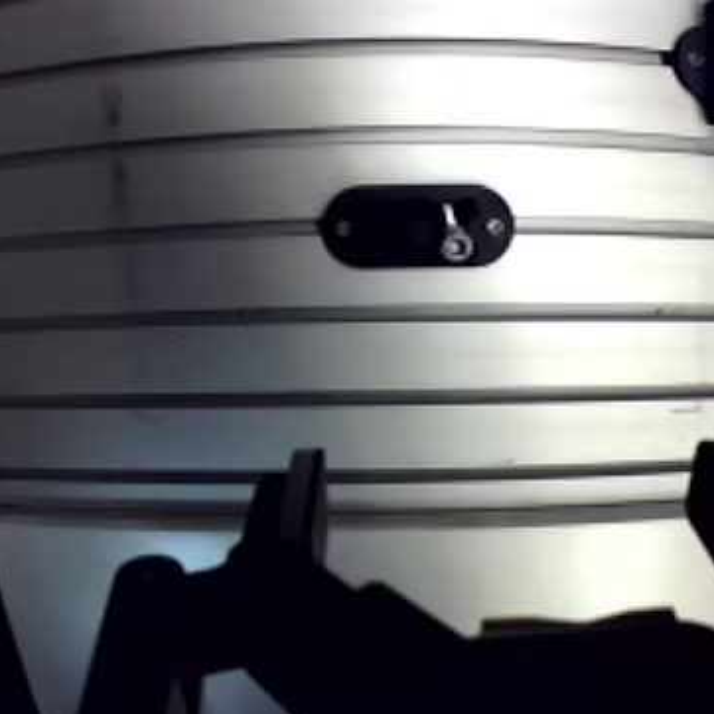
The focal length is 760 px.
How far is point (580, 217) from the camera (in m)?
0.41
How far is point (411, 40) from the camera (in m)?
0.39
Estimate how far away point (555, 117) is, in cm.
39.3
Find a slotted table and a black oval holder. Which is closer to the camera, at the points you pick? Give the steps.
Slotted table: pixel (334, 415), depth ~ 44.5 cm
Black oval holder: pixel (385, 225), depth ~ 39.7 cm
Comparison: 39.7 < 44.5
Answer: black oval holder
